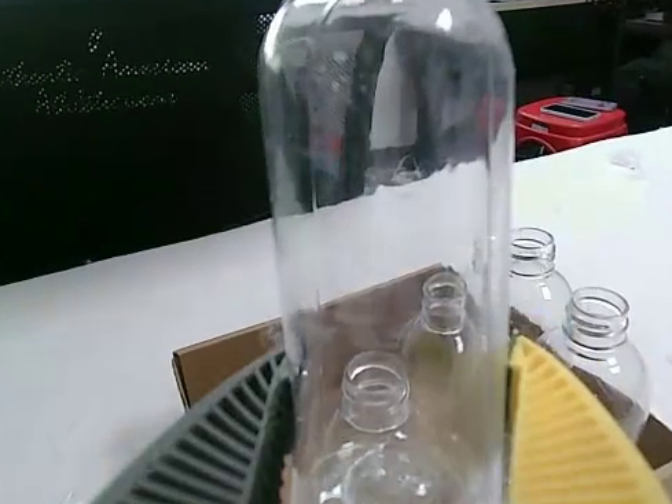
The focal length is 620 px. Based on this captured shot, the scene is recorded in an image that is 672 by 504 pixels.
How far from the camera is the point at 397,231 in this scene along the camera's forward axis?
0.103 meters

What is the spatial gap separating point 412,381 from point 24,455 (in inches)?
11.30

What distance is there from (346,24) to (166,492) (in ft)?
0.234

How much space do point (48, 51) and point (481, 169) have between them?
0.501m

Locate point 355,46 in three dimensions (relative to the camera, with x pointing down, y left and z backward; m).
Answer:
(-0.031, -0.003, -0.093)

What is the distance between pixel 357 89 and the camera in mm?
95

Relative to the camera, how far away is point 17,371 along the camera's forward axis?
388 mm

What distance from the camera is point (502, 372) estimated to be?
0.374 ft

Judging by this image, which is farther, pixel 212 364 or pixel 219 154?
pixel 219 154

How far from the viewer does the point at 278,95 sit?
102mm

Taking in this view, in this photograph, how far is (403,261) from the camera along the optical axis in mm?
105

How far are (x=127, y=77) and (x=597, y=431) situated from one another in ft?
1.734

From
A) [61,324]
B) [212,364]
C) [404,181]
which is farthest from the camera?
[61,324]

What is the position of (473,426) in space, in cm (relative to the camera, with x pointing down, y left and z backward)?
(3.2, -2.5, -11.4)

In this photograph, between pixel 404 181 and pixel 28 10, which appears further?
pixel 28 10

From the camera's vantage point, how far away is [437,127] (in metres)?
0.097

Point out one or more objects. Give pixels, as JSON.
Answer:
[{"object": "boxed bottles", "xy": [595, 333]}]

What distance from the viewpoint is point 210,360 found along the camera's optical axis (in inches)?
11.64
